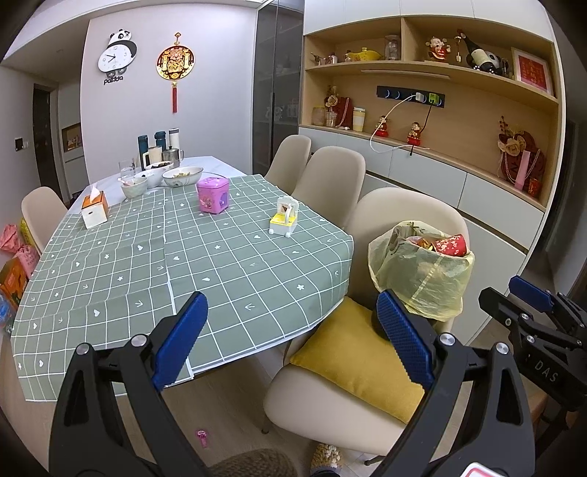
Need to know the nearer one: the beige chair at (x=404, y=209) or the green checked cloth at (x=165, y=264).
The green checked cloth.
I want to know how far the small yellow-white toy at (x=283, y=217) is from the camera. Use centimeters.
About 57.6 cm.
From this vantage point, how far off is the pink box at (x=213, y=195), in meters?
About 0.590 m.
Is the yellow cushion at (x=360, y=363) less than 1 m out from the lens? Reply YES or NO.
YES.
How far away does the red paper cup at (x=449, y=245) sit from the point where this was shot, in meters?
About 0.428 m.
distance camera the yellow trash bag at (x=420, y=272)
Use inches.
About 15.7 in.
